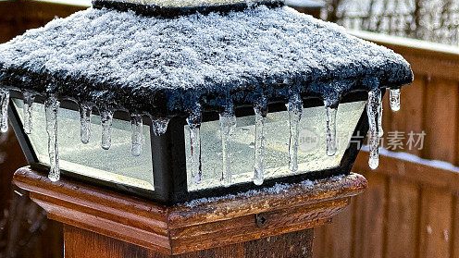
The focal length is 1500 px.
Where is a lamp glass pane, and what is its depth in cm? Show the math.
Pixel: (274, 145)
Edges: (187, 164), (355, 127)
Apparent size = sqrt((355 - 187)^2 + (164 - 127)^2) = 172 px
Actual size ≈ 8.8 cm
Depth = focal length * actual size / apparent size = 1500 * 8.8 / 172 = 76.7 cm
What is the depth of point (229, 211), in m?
0.745
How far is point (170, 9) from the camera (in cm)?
76.2
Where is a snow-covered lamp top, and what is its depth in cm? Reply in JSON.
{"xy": [190, 57], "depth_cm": 72.0}
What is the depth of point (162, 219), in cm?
72.3
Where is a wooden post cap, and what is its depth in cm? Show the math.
Pixel: (192, 215)
Edges: (19, 187), (364, 187)
Apparent size = 364 - 19 = 345 px
Actual size ≈ 17.5 cm
Depth = focal length * actual size / apparent size = 1500 * 17.5 / 345 = 76.1 cm
